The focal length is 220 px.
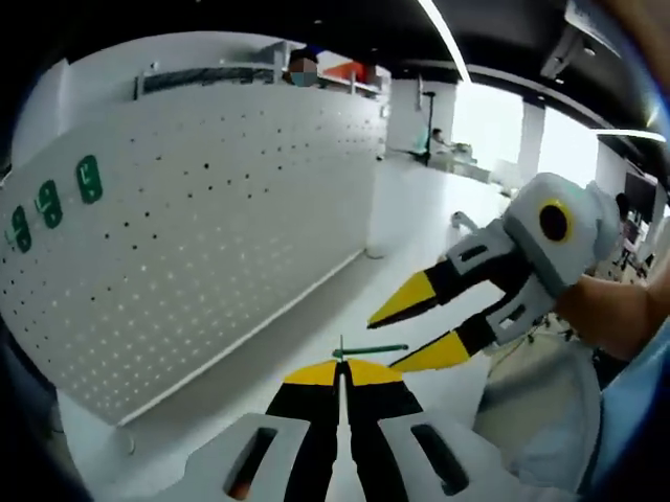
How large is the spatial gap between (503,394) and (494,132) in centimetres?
540.0

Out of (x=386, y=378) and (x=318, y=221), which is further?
(x=318, y=221)

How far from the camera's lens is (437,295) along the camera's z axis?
0.418 ft

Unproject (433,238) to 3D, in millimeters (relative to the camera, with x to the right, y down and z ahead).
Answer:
(299, -50, 649)

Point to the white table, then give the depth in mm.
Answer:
(314, 325), 376 mm

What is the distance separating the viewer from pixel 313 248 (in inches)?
16.03

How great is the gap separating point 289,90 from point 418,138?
217.7cm

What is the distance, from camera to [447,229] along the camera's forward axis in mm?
707

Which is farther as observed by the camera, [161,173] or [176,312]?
[176,312]

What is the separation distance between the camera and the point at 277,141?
0.255 m

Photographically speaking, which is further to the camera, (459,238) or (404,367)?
(459,238)

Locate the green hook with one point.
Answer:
[369, 349]

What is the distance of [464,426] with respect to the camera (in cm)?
20.8

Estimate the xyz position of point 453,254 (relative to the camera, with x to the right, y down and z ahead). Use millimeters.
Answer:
(80, 0, 140)

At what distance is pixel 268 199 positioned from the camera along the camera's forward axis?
28.2cm

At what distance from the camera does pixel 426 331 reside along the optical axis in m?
0.366

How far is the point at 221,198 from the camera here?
0.225m

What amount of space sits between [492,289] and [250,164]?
0.569m

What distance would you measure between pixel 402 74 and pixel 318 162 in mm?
5729
